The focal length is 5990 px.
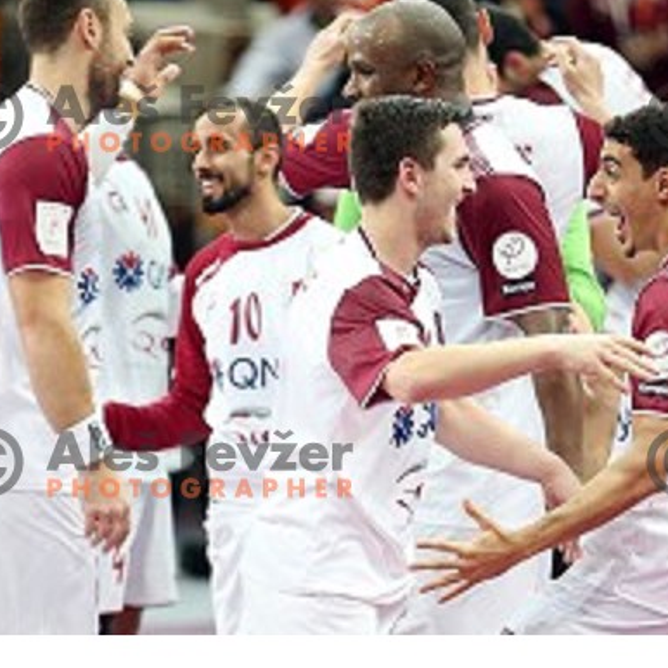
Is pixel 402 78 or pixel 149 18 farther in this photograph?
pixel 149 18

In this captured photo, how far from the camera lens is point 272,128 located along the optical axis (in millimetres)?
16762

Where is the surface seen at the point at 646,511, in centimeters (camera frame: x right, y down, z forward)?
(76, 43, 1457)

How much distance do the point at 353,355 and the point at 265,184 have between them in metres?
2.93

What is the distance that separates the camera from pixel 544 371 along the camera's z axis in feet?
48.5

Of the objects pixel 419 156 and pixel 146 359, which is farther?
pixel 146 359

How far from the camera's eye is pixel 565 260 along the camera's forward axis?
55.4 feet

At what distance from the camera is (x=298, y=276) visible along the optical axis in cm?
1651

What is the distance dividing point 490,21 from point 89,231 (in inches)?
70.3

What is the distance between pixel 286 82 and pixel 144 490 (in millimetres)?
1347

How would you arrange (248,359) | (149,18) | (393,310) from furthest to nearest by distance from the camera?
(149,18), (248,359), (393,310)

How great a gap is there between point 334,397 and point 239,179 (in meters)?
2.71

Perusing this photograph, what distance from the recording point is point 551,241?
52.0 ft

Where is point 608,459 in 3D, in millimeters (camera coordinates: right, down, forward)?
(773, 354, 16895)

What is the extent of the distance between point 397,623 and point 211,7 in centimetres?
540

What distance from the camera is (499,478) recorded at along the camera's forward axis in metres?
16.2

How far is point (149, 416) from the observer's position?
16.9m

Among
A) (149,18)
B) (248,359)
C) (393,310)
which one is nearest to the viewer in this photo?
(393,310)

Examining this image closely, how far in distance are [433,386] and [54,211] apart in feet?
7.73

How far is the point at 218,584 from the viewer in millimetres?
17068

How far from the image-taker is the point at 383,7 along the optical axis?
1604cm

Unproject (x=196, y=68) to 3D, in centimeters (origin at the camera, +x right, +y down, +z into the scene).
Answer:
(-45, -87, 1968)

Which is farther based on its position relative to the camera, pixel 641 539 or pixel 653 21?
pixel 653 21
